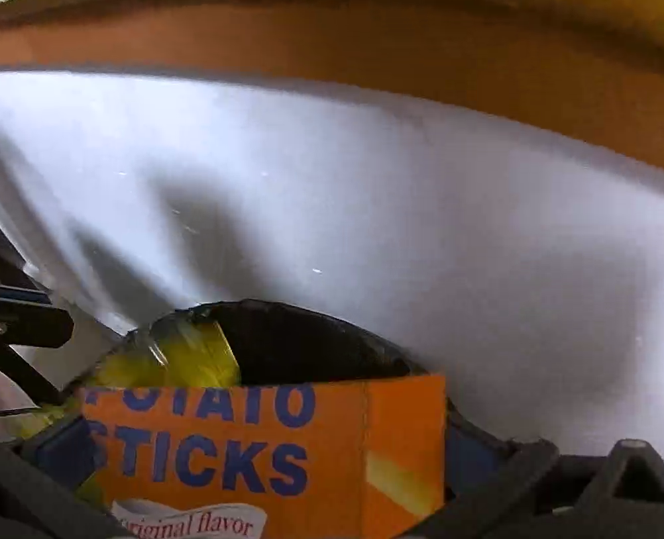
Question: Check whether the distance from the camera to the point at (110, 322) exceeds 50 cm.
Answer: yep

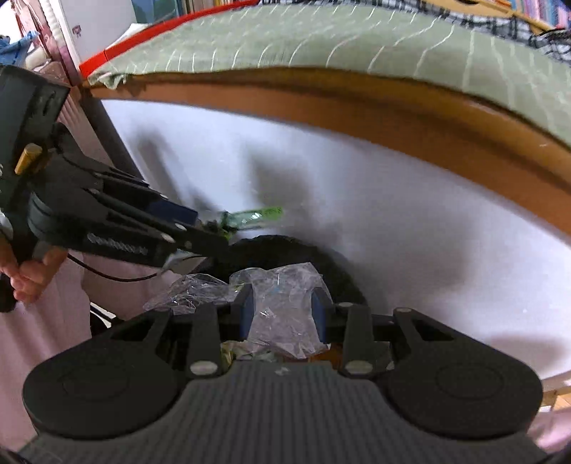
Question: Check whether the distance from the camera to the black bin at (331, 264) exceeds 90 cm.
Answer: nope

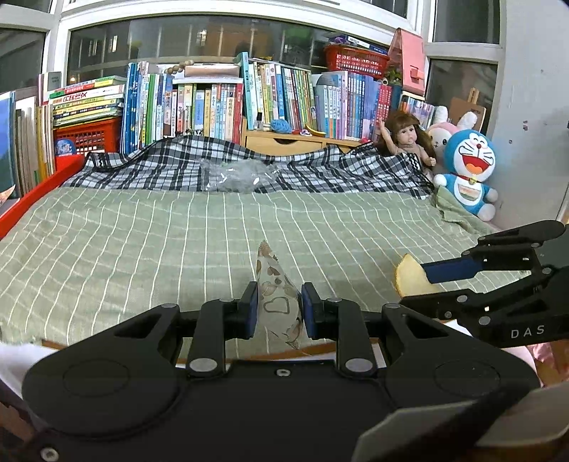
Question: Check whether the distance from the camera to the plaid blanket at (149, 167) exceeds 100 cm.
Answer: nope

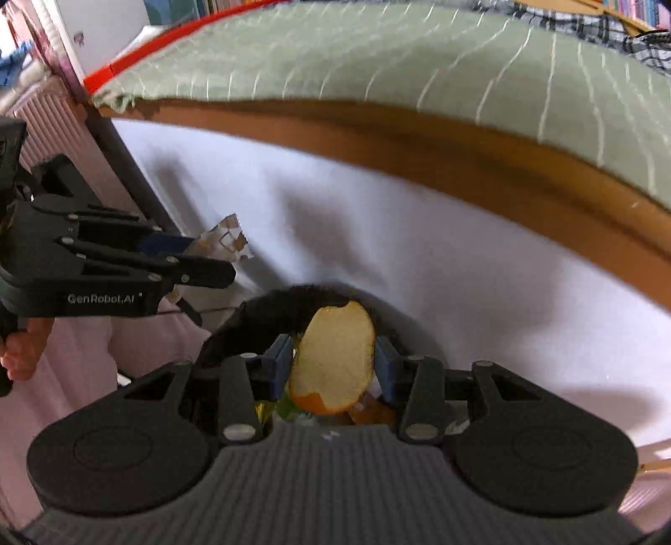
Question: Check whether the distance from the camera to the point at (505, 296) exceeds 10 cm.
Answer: yep

